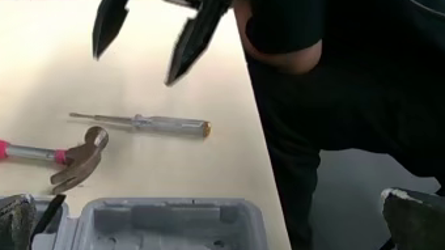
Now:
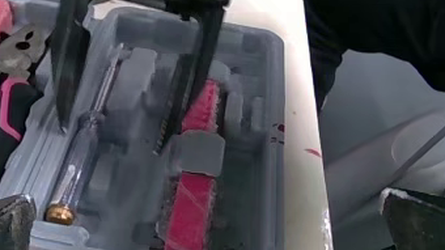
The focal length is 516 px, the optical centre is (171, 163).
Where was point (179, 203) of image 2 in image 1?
out of view
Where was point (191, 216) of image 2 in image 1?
out of view
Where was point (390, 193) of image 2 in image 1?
on the gripper
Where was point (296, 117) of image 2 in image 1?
out of view
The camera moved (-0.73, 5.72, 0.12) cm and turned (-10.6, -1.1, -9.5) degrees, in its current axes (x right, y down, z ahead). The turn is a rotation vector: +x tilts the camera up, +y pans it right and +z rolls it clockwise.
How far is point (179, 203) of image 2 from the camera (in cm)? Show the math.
Same point in image 1: out of view, so can't triangulate
Depth ≈ 23.5 cm
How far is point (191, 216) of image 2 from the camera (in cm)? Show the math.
Same point in image 1: out of view, so can't triangulate
Depth ≈ 23.1 cm
